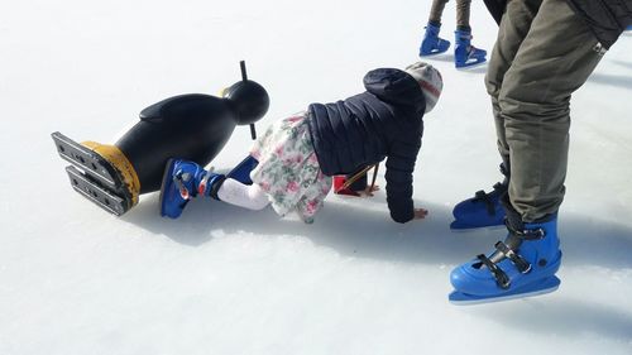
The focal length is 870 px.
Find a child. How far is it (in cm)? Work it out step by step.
Location: (322, 150)
Opposite edges: (161, 211), (439, 95)
Apparent size = √((439 - 161)² + (211 - 95)²) = 301 px
Real size ≈ 97.3 cm
Distance = focal length × real size / apparent size = 870 × 97.3 / 301 = 281.2 cm
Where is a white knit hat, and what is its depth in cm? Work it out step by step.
Location: (427, 82)
Opposite edges: (419, 62), (435, 104)
Apparent size = √((435 - 419)² + (104 - 62)²) = 45 px
Real size ≈ 14.7 cm
Distance = focal length × real size / apparent size = 870 × 14.7 / 45 = 284.2 cm
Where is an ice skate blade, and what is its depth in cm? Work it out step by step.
Location: (508, 296)
Opposite edges: (450, 302), (559, 284)
Apparent size = √((559 - 450)² + (302 - 284)²) = 110 px
Real size ≈ 31.7 cm
Distance = focal length × real size / apparent size = 870 × 31.7 / 110 = 250.7 cm
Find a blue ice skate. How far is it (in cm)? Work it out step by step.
Location: (512, 265)
Opposite edges: (450, 300), (559, 241)
Apparent size = √((559 - 450)² + (300 - 241)²) = 124 px
Real size ≈ 35.1 cm
Distance = focal length × real size / apparent size = 870 × 35.1 / 124 = 246.3 cm
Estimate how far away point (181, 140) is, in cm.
301.2
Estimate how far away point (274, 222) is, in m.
2.961
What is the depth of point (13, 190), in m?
3.215
